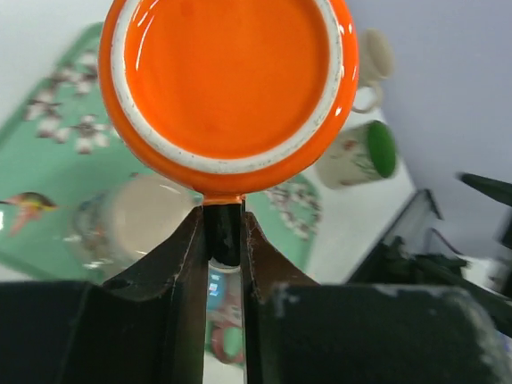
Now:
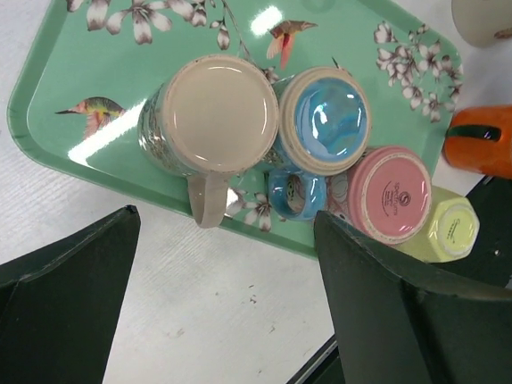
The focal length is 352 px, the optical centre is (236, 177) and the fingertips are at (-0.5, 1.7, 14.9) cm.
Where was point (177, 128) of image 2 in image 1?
[122, 225]
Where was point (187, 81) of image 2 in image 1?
[132, 191]
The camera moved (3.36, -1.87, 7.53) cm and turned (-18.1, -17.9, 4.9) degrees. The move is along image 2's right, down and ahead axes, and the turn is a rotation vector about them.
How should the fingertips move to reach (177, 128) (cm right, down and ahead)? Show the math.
Match in image 1: (122, 225)
Lens distortion: small
With the camera's turn undone = (122, 225) rotated by (18.1, 17.9, -4.9) degrees = (236, 117)
Disparity in x = 236 - 177 = 59 px
Pixels from centre = 236 - 236 = 0 px
Depth = (focal length · move right - pixels from centre · move ahead) / disparity = (352 · 3.36 - 0 · 7.53) / 59 = (1182.72 - 0) / 59 = 1182.72 / 59 = 20.0 cm
Right of the camera = (x - centre x) · depth / focal length = (177 - 236) · 20.0 / 352 = -3.4 cm
Down from the camera = (y - centre y) · depth / focal length = (128 - 177) · 20.0 / 352 = -2.8 cm
Offset = (right, down, depth) - fingertips = (-3.4, -2.8, 20.0) - (-0.5, 1.7, 14.9) = (-2.9, -4.5, 5.1) cm
Would the fingertips close on that exact spot? no
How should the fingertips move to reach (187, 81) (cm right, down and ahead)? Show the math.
Match in image 1: (132, 191)
Lens distortion: small
With the camera's turn undone = (132, 191) rotated by (18.1, 17.9, -4.9) degrees = (241, 82)
Disparity in x = 241 - 187 = 54 px
Pixels from centre = 241 - 236 = 5 px
Depth = (focal length · move right - pixels from centre · move ahead) / disparity = (352 · 3.36 - 5 · 7.53) / 54 = (1182.72 - 37.65) / 54 = 1145.07 / 54 = 21.2 cm
Right of the camera = (x - centre x) · depth / focal length = (187 - 236) · 21.2 / 352 = -3.0 cm
Down from the camera = (y - centre y) · depth / focal length = (81 - 177) · 21.2 / 352 = -5.8 cm
Offset = (right, down, depth) - fingertips = (-3.0, -5.8, 21.2) - (-0.5, 1.7, 14.9) = (-2.5, -7.5, 6.3) cm
Would the fingertips close on that exact spot? no
